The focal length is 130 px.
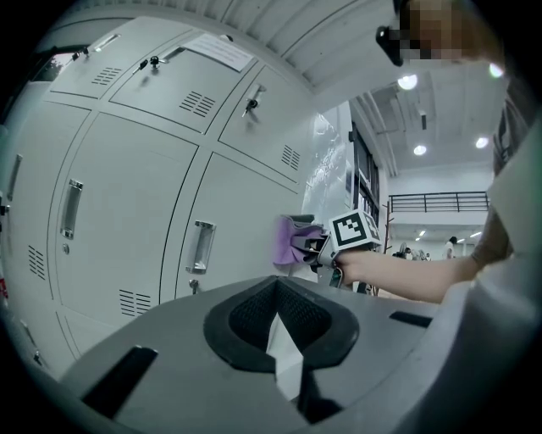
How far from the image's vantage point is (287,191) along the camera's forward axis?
0.363 m

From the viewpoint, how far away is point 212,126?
0.775ft

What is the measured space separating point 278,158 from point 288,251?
25.6 cm

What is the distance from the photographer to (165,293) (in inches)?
7.22

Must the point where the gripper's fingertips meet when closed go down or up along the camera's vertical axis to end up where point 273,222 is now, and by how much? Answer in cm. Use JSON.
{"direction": "up", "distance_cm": 3.6}

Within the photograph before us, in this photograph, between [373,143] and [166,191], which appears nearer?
[166,191]

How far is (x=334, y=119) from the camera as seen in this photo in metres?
1.616

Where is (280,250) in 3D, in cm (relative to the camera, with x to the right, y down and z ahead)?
(2.1, 9.2, 33.6)

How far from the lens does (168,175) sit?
0.635 ft

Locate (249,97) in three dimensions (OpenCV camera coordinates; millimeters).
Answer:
(-67, -337, 284)

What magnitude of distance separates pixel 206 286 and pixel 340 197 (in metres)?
0.770

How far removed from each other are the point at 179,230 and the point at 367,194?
4.532 metres

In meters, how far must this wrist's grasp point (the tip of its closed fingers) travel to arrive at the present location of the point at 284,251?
0.228

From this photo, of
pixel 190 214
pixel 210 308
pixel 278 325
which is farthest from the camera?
pixel 278 325

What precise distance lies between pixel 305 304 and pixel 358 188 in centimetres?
341.9

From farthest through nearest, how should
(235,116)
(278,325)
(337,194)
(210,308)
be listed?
(337,194)
(278,325)
(235,116)
(210,308)

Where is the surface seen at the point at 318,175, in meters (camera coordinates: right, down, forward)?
(0.214, -0.194, 0.571)

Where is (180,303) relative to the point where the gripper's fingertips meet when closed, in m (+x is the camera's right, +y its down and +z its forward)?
(-0.063, -0.001, -0.052)

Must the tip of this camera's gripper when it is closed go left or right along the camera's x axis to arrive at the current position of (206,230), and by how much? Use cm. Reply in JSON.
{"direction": "left", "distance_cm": 14.1}

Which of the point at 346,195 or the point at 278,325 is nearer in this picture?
the point at 278,325

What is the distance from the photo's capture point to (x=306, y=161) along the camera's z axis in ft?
1.368

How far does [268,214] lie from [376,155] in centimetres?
660.2

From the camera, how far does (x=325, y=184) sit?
60.8 cm

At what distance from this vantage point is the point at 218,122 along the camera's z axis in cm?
24.3

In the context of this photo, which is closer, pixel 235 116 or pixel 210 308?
pixel 210 308

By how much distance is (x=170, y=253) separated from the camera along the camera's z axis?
0.646ft

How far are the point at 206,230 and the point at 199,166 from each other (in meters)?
0.129
